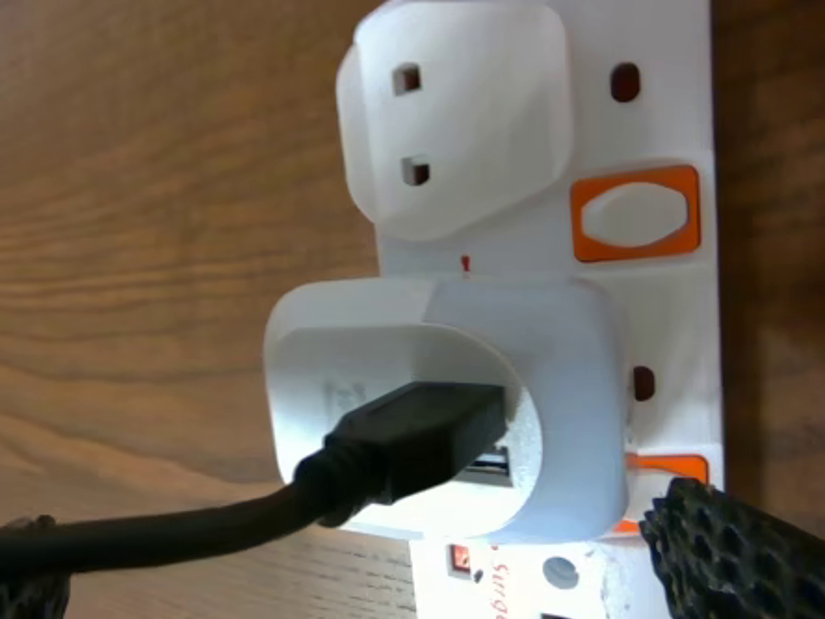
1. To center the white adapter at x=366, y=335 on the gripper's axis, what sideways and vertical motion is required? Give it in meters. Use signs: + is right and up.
0.006, 0.028
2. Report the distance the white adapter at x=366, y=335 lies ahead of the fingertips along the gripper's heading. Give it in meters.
0.022
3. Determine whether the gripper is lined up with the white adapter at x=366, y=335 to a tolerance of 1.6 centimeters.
no
